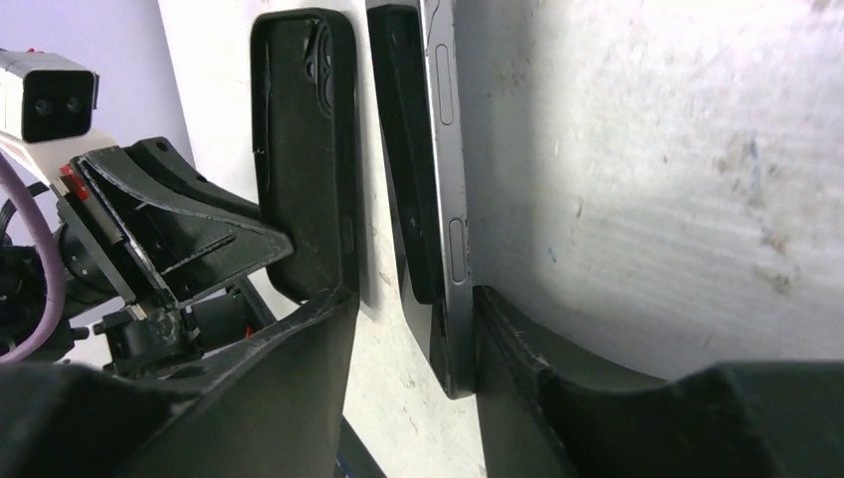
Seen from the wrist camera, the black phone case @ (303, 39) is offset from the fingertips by 52 millimeters left.
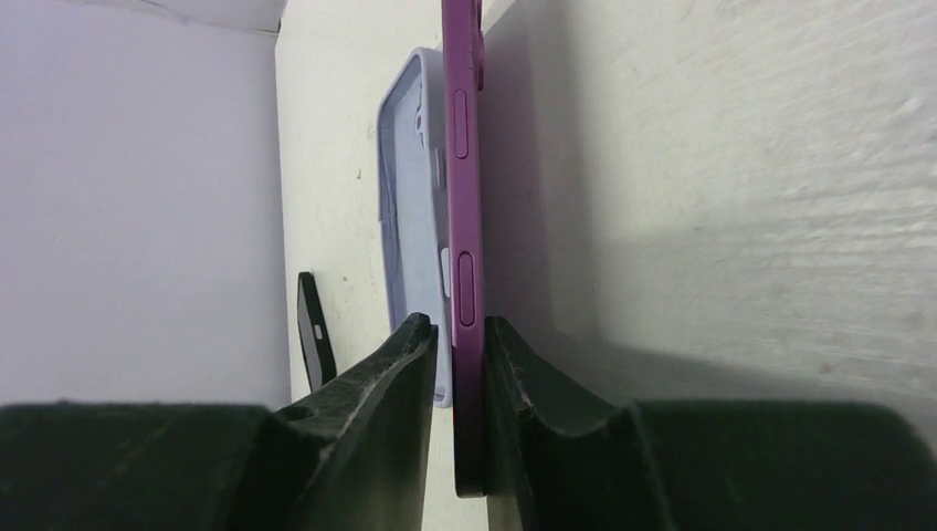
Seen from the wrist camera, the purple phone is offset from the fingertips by 3 millimeters right.
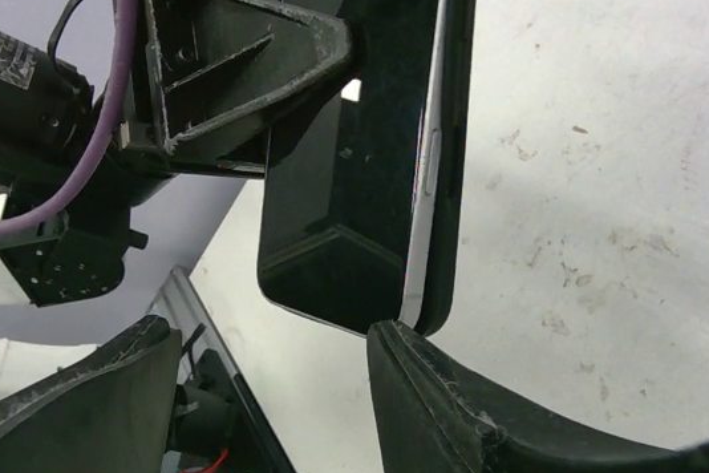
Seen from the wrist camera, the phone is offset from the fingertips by 27 millimeters right.
